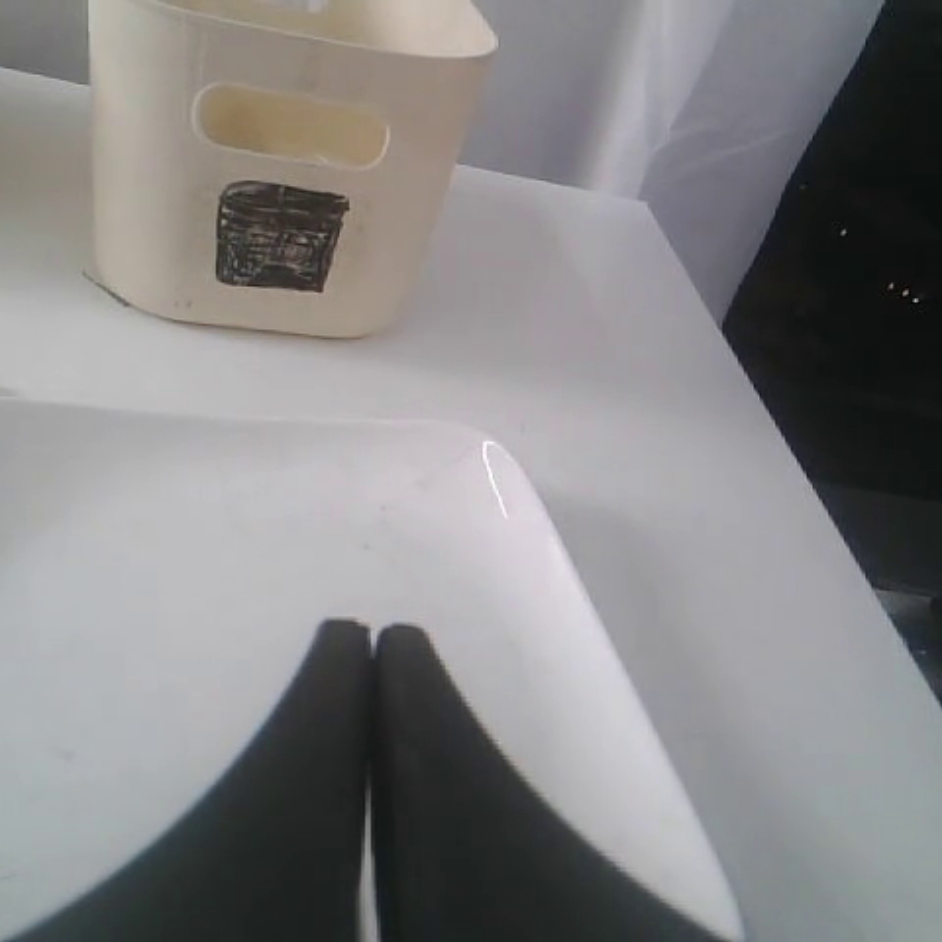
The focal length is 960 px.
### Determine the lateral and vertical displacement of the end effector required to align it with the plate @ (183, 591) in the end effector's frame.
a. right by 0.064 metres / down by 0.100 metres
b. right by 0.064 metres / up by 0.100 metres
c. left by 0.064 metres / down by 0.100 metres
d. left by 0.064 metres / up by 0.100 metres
c.

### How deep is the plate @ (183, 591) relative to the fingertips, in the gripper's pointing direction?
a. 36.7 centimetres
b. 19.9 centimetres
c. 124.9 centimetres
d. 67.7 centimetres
b.

